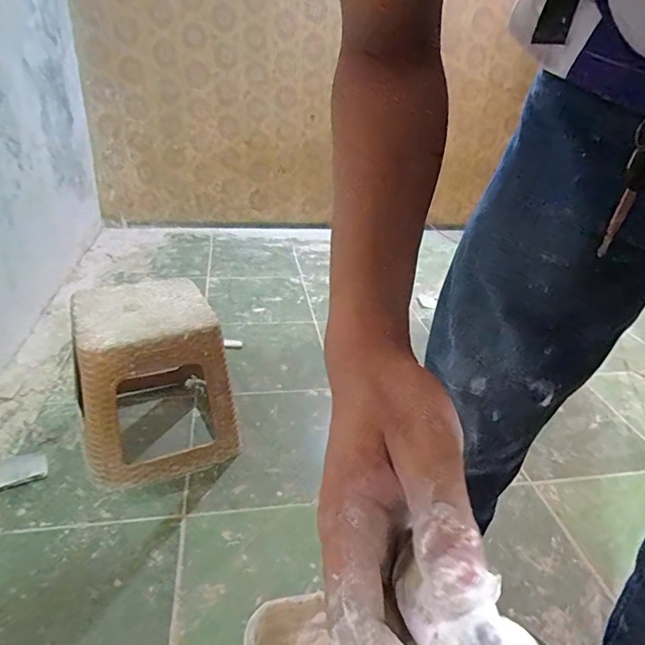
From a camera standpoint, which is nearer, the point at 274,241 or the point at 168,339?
the point at 168,339

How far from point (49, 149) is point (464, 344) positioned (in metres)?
2.046

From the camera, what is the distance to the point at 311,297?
1959 millimetres

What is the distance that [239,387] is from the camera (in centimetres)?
142.2

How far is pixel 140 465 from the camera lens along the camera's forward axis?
1079 millimetres

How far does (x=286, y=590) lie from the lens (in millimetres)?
906

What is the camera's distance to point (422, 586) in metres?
0.158

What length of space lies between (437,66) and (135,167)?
8.417 feet

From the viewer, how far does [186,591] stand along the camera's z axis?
87.1 centimetres

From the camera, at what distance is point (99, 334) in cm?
95.5

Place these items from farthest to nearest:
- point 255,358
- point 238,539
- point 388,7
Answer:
point 255,358
point 238,539
point 388,7

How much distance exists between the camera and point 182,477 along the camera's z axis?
1100 millimetres

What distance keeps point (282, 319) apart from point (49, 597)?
1.146 meters

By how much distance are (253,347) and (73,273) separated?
3.500 ft

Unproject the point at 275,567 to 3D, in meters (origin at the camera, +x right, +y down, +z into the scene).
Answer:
(-0.092, 0.473, 0.917)

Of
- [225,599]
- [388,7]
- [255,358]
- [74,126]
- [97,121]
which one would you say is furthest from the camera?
[97,121]

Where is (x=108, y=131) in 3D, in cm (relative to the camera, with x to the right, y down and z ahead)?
(-109.1, -97.6, 241.3)

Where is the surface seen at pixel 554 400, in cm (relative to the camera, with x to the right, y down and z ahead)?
(22.8, 7.7, 46.5)

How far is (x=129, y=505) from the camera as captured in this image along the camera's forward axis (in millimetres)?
1035

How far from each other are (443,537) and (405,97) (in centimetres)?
28.7

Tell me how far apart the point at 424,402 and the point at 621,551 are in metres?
1.117

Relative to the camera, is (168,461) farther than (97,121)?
No

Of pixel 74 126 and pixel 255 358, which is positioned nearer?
pixel 255 358
